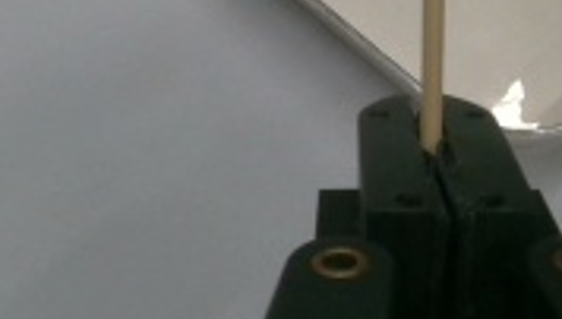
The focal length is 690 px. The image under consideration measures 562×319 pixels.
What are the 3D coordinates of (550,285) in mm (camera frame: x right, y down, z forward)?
(26, 12, 65)

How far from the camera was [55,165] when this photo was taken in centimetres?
17.9

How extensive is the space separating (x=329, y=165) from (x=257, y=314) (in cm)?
4.1

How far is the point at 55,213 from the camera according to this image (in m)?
0.173

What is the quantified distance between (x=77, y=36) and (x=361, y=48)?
0.271ft

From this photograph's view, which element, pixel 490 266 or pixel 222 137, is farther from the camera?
pixel 222 137

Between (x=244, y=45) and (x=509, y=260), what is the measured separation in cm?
13.3

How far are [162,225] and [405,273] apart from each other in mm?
101

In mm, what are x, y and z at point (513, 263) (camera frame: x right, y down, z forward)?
(25, 11, 73)

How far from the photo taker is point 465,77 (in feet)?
0.605

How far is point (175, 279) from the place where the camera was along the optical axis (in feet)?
0.535

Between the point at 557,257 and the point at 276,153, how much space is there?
11.3cm

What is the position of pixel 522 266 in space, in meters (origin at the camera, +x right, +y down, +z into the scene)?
(0.025, 0.011, 0.070)

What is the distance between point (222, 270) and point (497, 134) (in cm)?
8.9

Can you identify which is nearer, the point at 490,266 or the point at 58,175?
the point at 490,266

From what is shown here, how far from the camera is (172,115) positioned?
7.27 inches

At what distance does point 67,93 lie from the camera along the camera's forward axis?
18.9cm

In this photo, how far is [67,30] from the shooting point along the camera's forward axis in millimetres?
200

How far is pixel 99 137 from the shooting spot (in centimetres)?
18.2

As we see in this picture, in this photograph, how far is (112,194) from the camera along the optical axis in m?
0.174

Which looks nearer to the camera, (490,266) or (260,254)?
(490,266)
